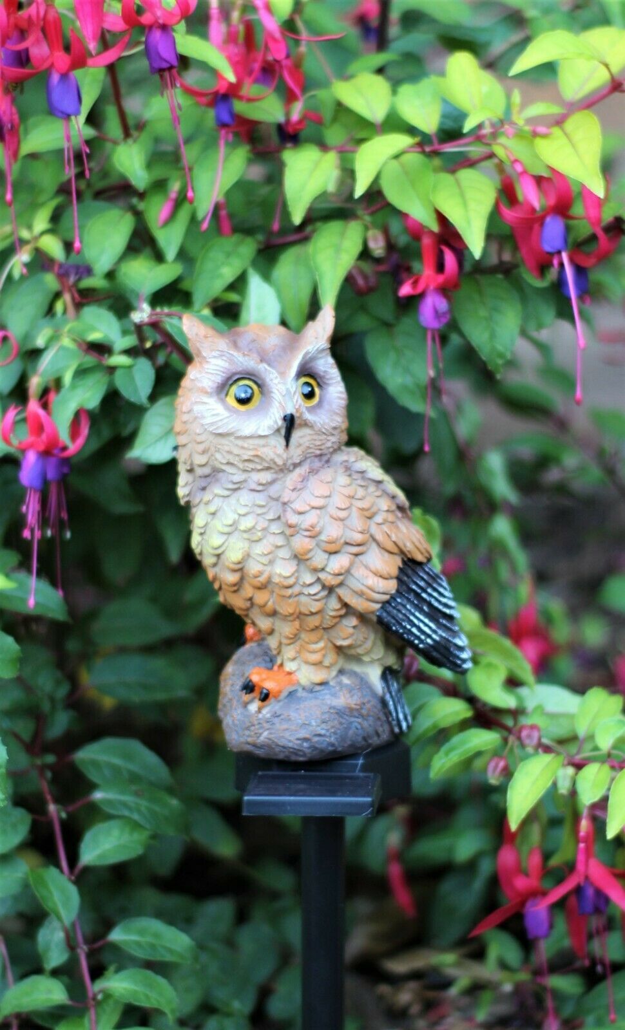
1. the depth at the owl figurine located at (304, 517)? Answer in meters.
About 0.563m from the camera.
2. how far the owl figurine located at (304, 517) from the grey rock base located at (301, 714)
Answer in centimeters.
It comes to 6.6cm.
